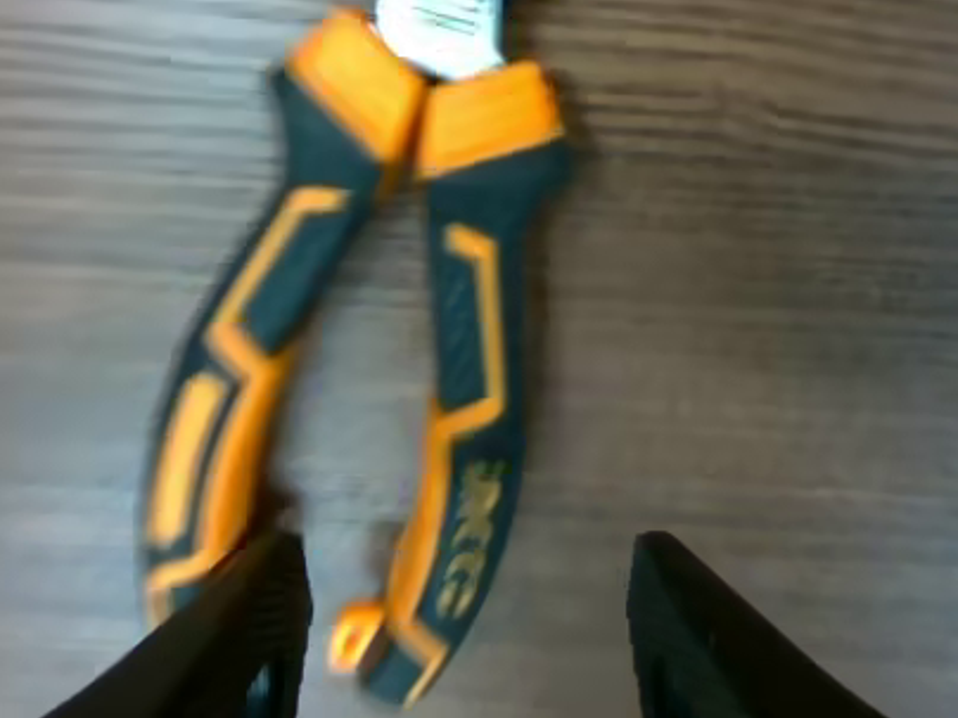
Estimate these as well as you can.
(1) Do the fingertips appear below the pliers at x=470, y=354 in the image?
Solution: Yes.
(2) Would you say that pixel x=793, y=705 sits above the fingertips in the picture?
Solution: No.
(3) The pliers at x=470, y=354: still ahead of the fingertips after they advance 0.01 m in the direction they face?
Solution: Yes.
